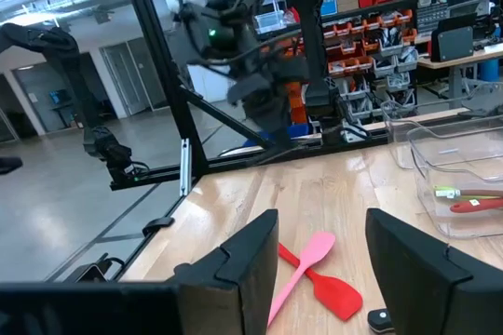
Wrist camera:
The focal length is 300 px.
In a left-right flipped copy of this image, is the red spatula seen at (339, 297) to the left or right of the gripper?
=> Left.
If the camera swivels sideways, in which direction, left or right, does the red spatula seen at (339, 297) get centred before it is lost?
=> Right.
